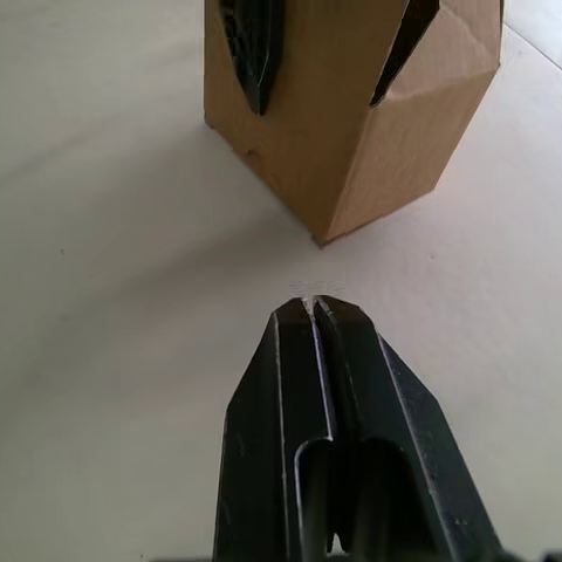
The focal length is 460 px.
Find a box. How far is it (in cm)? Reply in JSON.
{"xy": [353, 105], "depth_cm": 14.2}
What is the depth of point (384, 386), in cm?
6.6
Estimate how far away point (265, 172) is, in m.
0.199
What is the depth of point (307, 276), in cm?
18.3
